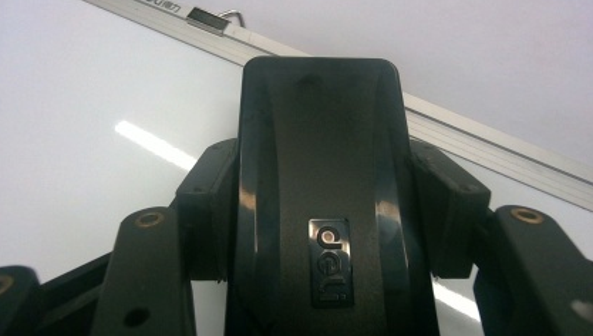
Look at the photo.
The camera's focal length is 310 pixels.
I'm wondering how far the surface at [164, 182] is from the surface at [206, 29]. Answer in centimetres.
7.0 cm

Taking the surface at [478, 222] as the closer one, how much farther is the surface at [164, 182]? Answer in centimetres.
4.0 cm

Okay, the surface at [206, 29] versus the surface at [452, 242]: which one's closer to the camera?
the surface at [452, 242]

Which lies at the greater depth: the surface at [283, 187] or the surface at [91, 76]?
the surface at [91, 76]

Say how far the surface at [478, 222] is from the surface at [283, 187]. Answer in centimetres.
4.8 cm

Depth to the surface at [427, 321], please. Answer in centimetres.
7.0 cm

